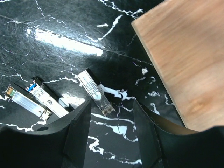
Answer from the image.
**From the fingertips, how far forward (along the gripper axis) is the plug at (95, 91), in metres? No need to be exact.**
0.01 m

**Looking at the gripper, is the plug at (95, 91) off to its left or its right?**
left

